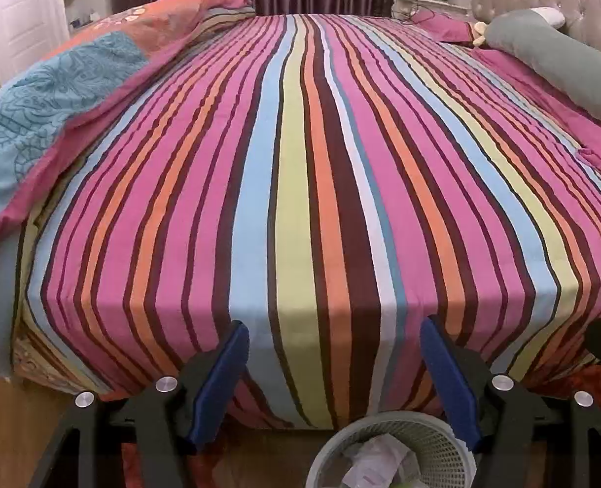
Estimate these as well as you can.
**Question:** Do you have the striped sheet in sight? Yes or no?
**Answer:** yes

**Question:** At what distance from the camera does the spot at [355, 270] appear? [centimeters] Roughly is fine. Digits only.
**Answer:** 24

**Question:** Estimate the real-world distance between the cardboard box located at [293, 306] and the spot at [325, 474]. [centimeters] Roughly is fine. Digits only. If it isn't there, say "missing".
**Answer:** missing

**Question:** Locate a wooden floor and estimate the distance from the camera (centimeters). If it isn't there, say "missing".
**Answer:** [255, 468], 51 centimeters

